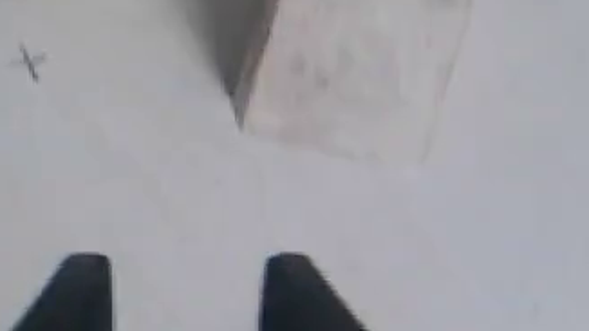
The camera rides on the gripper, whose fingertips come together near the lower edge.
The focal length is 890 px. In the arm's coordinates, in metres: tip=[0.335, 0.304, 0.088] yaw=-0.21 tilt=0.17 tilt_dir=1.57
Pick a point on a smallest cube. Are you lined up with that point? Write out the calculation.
Smallest cube: pixel (353, 56)
Spot straight below the gripper: (197, 126)
Offset right in the image ≈ 0.030 m
Offset up in the image ≈ 0.025 m
Image right, in the arm's axes = (cos(yaw), sin(yaw)) = (cos(-0.21), sin(-0.21)) = (0.978, -0.208)
Image up, in the arm's axes = (-sin(yaw), cos(yaw)) = (0.208, 0.978)
Move = offset right · image right + offset up · image up = 0.030 · (0.978, -0.208) + 0.025 · (0.208, 0.978) = (0.035, 0.018) m
New position = tip + move = (0.335, 0.304) + (0.035, 0.018) = (0.370, 0.322) m
Length of the move = √(0.035² + 0.018²) = 0.039 m
Lined up (within 0.02 m)? 0.039 ≥ 0.02, so no
